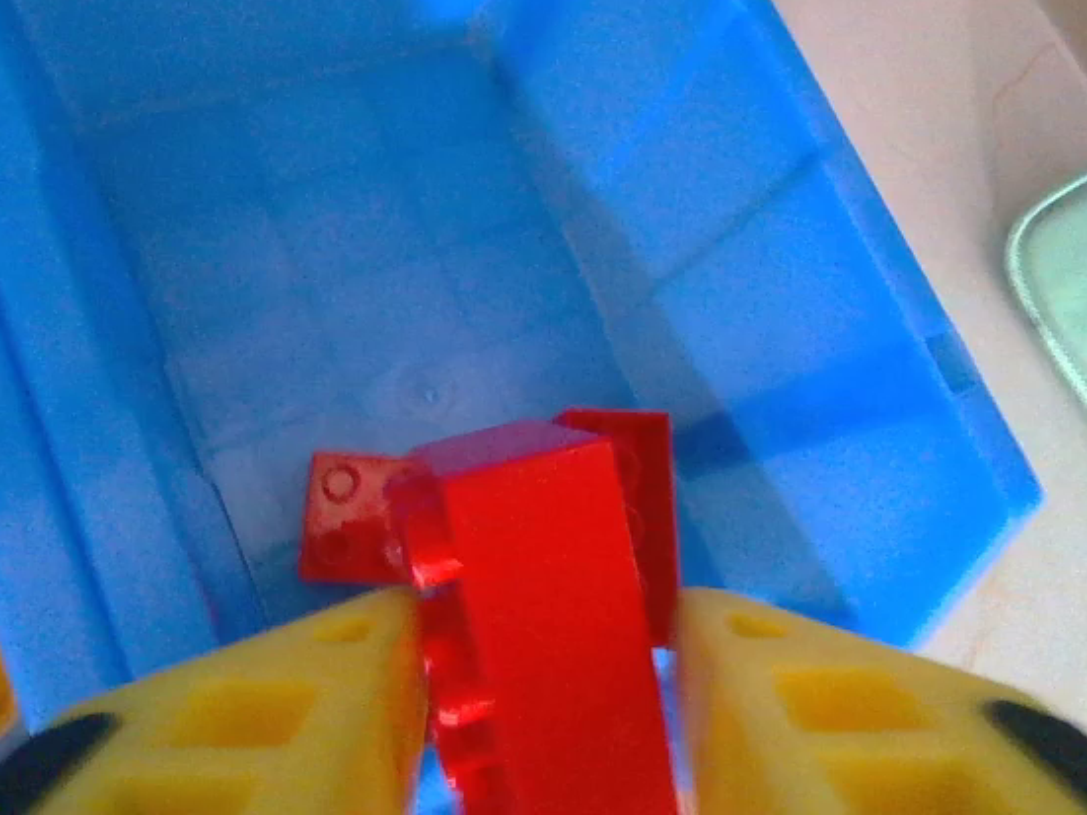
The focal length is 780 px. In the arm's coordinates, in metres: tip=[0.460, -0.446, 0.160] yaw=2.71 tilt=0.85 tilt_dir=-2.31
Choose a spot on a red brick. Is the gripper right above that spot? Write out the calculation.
Red brick: at (525, 541)
Spot straight below the gripper: (548, 629)
Gap right in the image ≈ -0.007 m
Gap up in the image ≈ 0.009 m
Image right, in the arm's axes = (cos(yaw), sin(yaw)) = (cos(2.71), sin(2.71)) = (-0.908, 0.418)
Image up, in the arm's axes = (-sin(yaw), cos(yaw)) = (-0.418, -0.908)
Move = gap right × image right + gap up × image up = -0.007 × (-0.908, 0.418) + 0.009 × (-0.418, -0.908) = (0.003, -0.011) m
Target = tip + move = (0.460, -0.446) + (0.003, -0.011) = (0.463, -0.457) m
Distance to move = √(0.003² + (-0.011)²) = 0.011 m
Lined up (within 0.02 m)? 0.011 < 0.02, so yes
